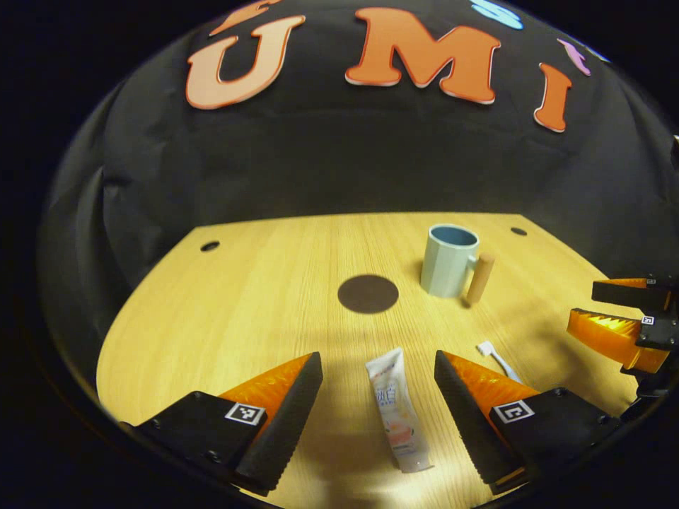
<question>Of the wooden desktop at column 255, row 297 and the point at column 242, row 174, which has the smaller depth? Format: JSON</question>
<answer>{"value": "wooden desktop at column 255, row 297"}</answer>
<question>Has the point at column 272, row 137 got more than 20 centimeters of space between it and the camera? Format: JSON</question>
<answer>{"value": true}</answer>
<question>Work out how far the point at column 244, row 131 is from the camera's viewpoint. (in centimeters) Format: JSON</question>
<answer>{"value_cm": 39.1}</answer>
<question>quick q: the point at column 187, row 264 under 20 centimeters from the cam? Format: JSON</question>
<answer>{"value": false}</answer>
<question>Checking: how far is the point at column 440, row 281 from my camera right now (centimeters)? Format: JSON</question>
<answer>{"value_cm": 27.7}</answer>
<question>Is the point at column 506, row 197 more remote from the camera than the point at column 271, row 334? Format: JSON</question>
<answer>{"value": true}</answer>
